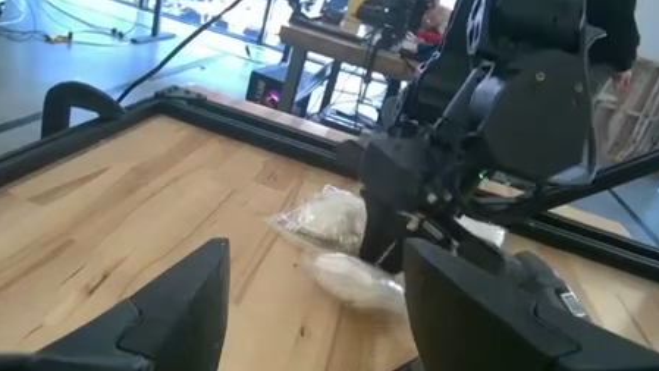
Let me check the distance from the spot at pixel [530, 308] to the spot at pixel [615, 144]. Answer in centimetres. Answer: 466
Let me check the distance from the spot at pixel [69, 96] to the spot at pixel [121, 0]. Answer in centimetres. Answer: 453
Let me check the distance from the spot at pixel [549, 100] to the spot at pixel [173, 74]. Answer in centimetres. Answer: 350
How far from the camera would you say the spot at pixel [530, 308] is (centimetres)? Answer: 8
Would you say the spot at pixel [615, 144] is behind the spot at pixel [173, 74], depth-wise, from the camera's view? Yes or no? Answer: Yes
